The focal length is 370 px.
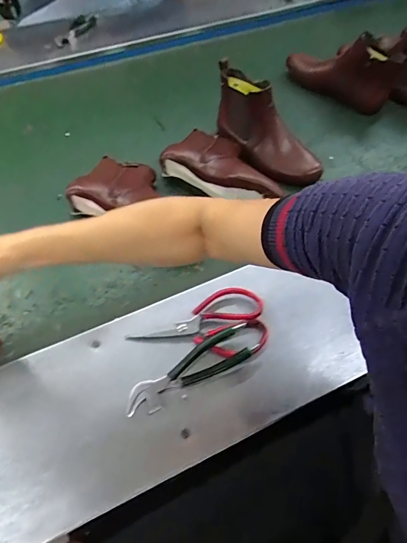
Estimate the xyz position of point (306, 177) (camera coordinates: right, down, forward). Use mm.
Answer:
(205, -187, 735)

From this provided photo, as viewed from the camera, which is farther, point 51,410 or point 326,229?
point 51,410

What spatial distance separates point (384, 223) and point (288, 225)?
0.272ft

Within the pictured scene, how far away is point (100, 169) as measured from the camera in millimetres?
711

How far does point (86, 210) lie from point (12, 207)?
0.682 m

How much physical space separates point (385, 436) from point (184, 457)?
283 millimetres

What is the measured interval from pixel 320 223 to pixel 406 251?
66mm

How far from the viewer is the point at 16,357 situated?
0.543 metres

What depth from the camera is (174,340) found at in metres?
0.547

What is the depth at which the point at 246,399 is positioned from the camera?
0.506 m

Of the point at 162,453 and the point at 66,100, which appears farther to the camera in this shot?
the point at 66,100

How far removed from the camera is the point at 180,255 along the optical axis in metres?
0.411

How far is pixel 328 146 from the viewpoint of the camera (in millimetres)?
806

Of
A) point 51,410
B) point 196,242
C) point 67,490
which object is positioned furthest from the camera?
point 51,410

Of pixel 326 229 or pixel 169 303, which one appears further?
pixel 169 303

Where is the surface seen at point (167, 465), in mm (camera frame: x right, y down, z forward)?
(-45, 244, 465)

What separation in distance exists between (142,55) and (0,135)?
18.64 inches

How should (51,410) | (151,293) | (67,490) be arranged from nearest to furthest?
(67,490), (51,410), (151,293)

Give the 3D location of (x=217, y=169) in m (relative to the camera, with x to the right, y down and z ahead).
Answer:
(0.025, -0.190, 0.685)

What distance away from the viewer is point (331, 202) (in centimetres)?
26.0

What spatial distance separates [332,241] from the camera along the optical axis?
255mm

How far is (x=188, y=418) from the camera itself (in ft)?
1.599

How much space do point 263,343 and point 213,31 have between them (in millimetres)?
988
